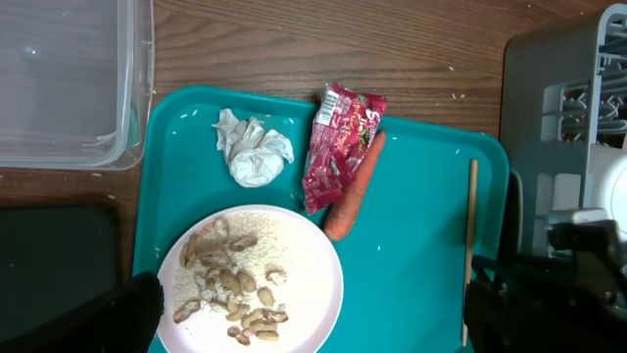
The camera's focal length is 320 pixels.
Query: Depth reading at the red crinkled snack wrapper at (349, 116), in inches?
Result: 12.5
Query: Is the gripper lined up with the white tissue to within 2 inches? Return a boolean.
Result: False
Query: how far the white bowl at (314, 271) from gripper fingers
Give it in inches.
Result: 10.0
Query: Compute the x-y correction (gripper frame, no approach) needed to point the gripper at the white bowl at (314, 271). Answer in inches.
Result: 0.1 right, 6.6 down
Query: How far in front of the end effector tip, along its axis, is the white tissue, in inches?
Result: 8.2
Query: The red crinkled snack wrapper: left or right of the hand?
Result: right
